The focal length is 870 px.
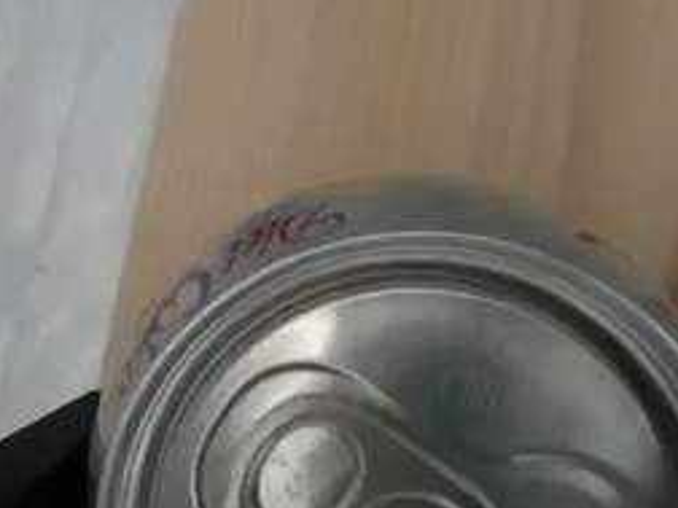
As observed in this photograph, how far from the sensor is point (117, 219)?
333 mm

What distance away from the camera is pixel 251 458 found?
82 millimetres

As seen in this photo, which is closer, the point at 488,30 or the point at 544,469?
the point at 544,469

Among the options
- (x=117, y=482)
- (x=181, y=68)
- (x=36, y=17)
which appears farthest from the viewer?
(x=36, y=17)

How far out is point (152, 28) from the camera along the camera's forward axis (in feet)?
1.090

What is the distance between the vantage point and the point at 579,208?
0.641 ft

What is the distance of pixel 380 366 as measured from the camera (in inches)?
3.26

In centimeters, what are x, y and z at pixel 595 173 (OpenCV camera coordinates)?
(5.6, -1.8, 19.5)

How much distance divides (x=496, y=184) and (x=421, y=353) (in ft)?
0.385

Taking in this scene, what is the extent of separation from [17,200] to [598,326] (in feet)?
0.956

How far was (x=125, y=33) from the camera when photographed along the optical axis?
1.089 ft

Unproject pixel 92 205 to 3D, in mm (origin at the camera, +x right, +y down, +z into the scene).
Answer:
(-95, -19, 332)

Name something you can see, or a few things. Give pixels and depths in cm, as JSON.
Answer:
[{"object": "silver canned beverage", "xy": [426, 493], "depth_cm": 8.2}]

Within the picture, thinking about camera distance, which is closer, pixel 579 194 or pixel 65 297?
pixel 579 194

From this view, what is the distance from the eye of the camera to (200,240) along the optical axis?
0.186 m

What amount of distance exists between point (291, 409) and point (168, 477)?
1.3 centimetres

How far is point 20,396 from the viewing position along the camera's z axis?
0.332 metres

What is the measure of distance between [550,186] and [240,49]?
7.4 cm
